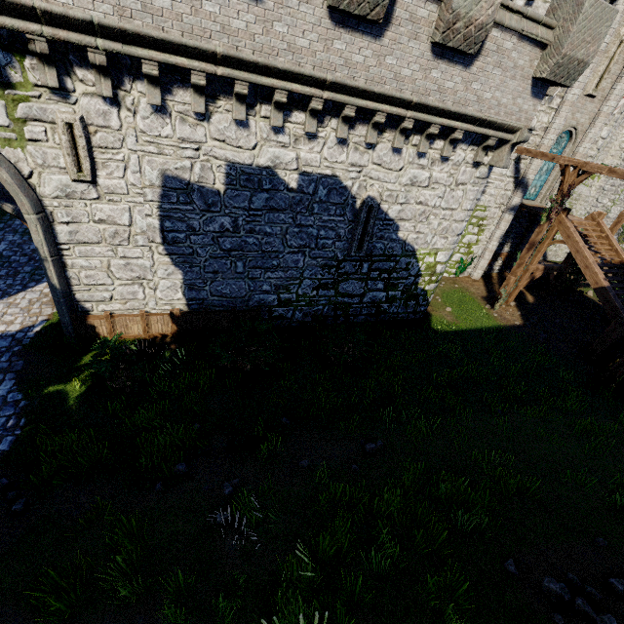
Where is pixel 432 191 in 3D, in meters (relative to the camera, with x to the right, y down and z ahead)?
(4.46, -4.46, 11.56)

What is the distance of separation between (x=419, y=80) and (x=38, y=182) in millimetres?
10368

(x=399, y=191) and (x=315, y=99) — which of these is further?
(x=399, y=191)

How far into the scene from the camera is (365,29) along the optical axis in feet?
25.1

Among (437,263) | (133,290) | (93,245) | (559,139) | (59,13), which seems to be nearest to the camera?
(59,13)

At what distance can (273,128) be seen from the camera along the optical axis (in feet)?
28.6

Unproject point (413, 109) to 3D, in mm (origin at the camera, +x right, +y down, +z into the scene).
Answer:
(3018, -5993, 9242)

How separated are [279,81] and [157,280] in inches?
267

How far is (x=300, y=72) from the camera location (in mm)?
7695

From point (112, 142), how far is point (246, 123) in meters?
3.36

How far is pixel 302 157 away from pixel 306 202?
136 cm

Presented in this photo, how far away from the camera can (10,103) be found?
679 centimetres

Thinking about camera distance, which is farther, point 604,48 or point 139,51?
point 604,48

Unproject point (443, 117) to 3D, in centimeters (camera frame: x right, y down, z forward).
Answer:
(407, -604, 969)

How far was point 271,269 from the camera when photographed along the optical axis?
37.1 ft

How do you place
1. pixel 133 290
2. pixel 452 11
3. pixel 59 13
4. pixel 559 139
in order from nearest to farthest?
pixel 59 13 → pixel 452 11 → pixel 133 290 → pixel 559 139

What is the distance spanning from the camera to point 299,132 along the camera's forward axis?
29.4 ft

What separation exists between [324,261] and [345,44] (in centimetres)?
628

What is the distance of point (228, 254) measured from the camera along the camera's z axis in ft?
34.3

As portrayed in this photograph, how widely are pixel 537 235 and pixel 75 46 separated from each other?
61.6ft

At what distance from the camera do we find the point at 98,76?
22.6 feet

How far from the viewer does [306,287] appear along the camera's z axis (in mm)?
12281
